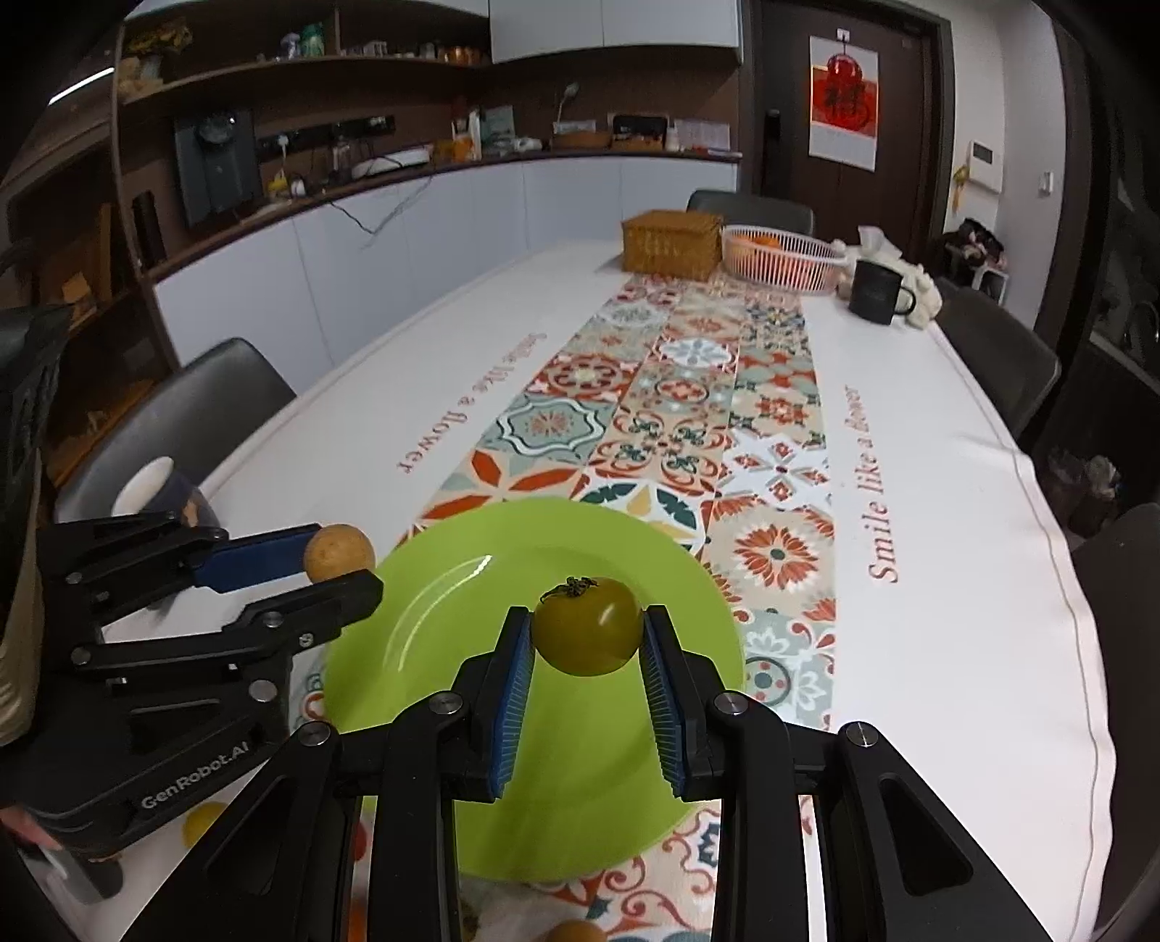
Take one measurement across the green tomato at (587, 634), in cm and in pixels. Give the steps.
Real size ≈ 2.6 cm
Edge pixels: (587, 577), (587, 677)
Apparent size = 677 − 577 = 100 px
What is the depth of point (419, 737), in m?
0.065
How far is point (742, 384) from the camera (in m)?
0.427
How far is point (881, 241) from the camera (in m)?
0.618
